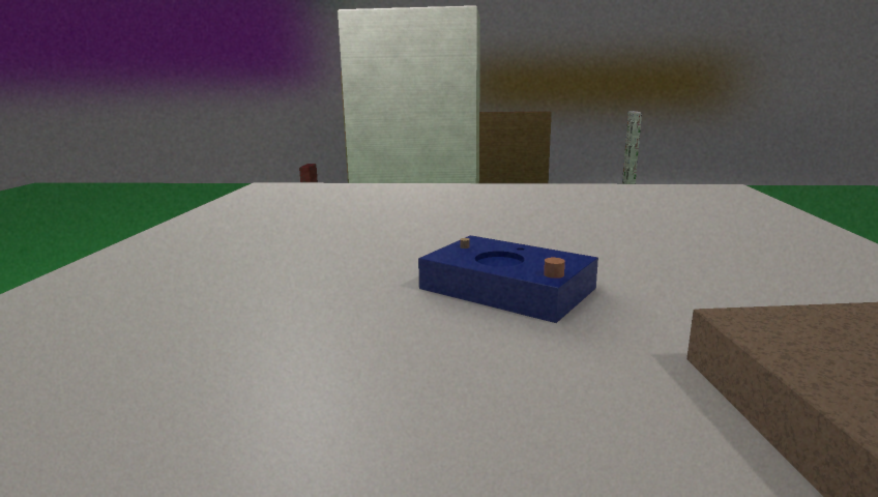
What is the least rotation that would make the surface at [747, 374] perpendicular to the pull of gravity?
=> 90 deg
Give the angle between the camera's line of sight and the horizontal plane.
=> 17 deg
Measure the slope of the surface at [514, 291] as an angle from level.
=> 90 deg
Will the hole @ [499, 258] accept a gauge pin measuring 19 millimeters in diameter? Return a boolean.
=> true
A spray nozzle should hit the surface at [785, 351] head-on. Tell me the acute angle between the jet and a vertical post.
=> 0 deg
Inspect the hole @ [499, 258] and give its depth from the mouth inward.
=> 5 millimeters
